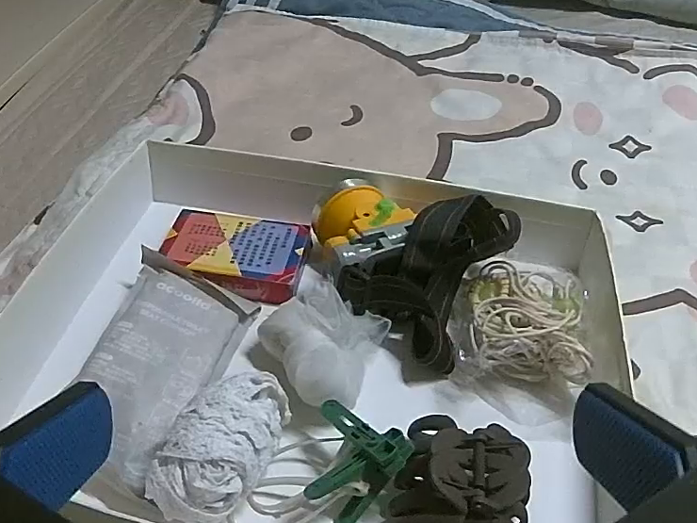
[request] Pushed sideways the short way to the frame's border, which border does the white shallow box at x=603, y=294 hit, right or left?
[reply] right
[request] Say someone nudges the colourful card pack at x=241, y=253 straight away from the middle of the picture. Would it slide left or right?
[reply] left
